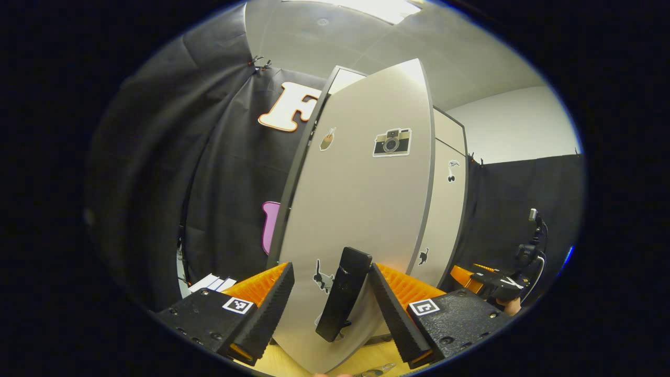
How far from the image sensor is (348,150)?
21.6 centimetres

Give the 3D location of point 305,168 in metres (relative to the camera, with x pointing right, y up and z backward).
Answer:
(-0.050, 0.045, -0.287)

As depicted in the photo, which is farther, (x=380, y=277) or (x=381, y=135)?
(x=381, y=135)

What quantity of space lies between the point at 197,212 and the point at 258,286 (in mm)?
570

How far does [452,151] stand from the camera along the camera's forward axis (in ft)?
1.32

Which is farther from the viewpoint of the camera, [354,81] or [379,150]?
[354,81]

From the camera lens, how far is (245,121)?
559 millimetres

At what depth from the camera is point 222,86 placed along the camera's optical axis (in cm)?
39.5

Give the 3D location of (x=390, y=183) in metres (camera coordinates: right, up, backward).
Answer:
(0.053, 0.008, -0.153)

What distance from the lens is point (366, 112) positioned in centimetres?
21.3

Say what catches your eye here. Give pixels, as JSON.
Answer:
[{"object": "yellow wooden tabletop", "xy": [291, 365]}]

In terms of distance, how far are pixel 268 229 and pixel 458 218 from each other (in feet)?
2.10

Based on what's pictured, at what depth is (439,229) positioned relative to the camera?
0.37m

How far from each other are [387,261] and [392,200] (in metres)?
0.06

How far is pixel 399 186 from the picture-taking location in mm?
145

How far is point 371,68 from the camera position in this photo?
1.09m

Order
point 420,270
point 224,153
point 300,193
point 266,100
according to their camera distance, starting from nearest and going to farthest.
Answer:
point 300,193, point 420,270, point 224,153, point 266,100

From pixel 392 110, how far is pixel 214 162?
0.60m
